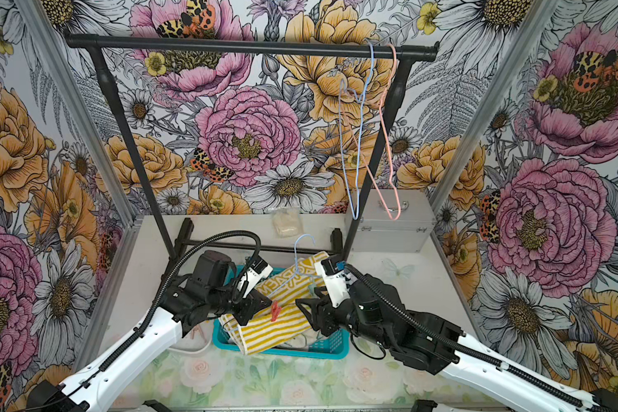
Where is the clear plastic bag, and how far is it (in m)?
(287, 221), 1.196 m
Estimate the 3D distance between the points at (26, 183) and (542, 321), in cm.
128.1
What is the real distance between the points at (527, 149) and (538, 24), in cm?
29.2
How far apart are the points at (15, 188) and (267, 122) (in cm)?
67.5
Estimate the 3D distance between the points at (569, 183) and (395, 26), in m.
0.550
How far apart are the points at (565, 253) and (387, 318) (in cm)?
54.3
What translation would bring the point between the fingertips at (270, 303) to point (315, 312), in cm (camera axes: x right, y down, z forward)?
8.4, -1.1, -16.5
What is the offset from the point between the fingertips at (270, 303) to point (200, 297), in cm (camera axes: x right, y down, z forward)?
-13.5, -4.0, -15.8
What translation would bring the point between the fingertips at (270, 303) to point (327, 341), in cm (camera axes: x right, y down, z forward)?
16.5, 13.8, 14.4
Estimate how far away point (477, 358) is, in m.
0.450
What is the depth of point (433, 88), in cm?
90.7
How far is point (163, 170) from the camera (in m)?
1.111
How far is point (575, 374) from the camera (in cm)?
69.0
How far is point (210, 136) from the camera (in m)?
1.010
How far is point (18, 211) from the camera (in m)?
0.716
